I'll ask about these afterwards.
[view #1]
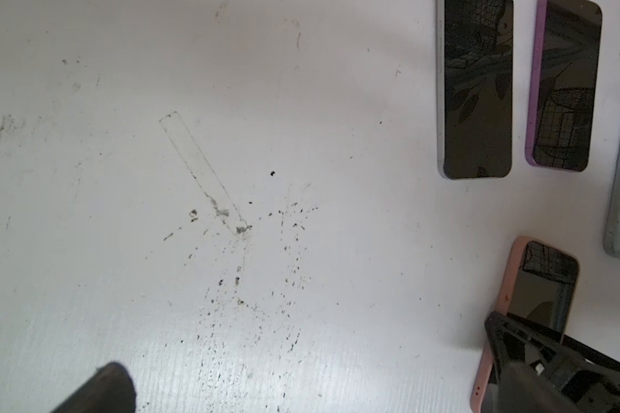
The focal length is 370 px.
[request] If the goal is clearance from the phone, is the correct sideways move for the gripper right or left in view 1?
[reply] left
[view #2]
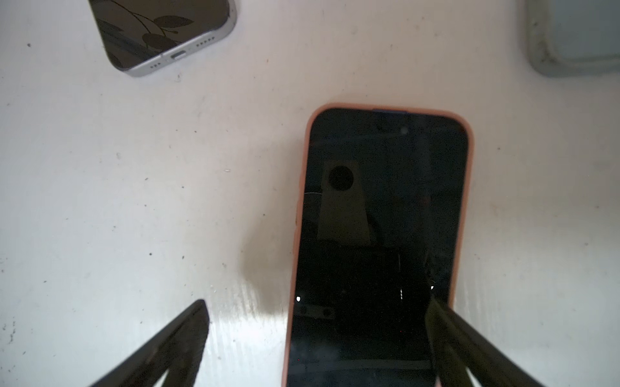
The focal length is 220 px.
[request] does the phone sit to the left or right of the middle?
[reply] left
